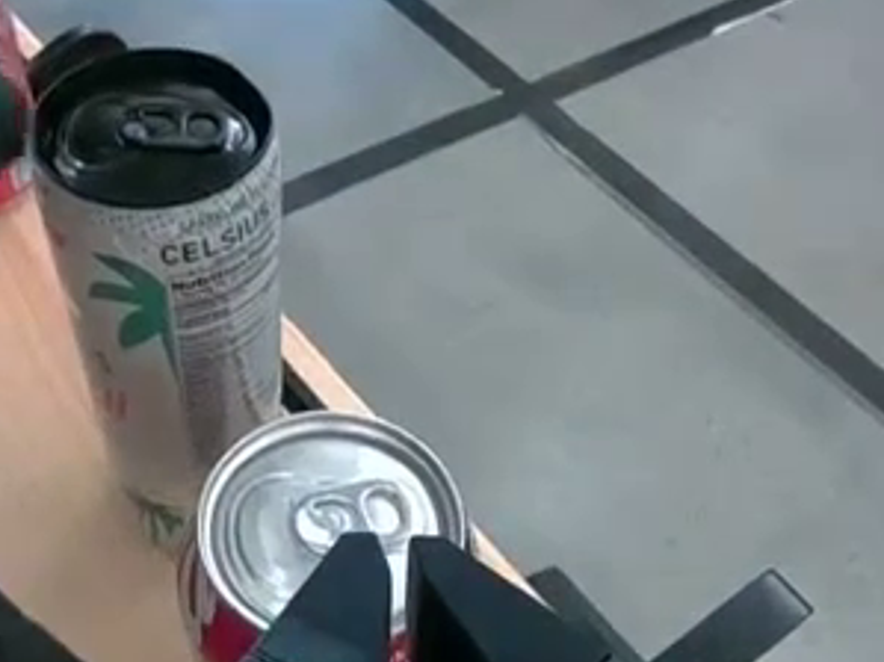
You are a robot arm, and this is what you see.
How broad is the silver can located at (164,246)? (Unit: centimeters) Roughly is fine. ~5 centimeters
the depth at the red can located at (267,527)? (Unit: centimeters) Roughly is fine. ~19 centimeters
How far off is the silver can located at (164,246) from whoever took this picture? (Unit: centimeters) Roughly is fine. ~21 centimeters
